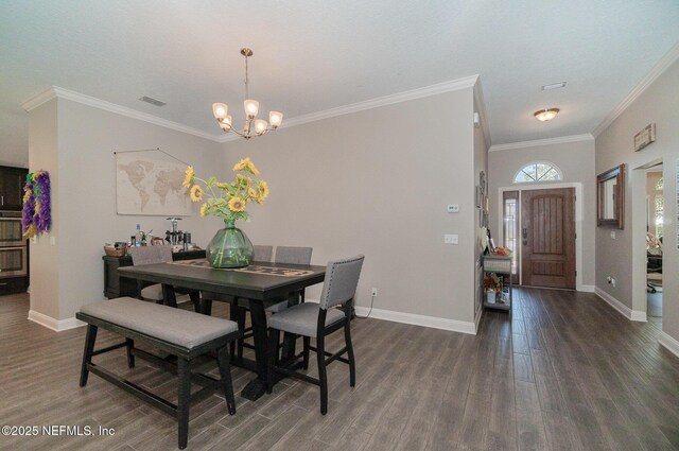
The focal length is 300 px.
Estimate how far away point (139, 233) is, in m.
4.309
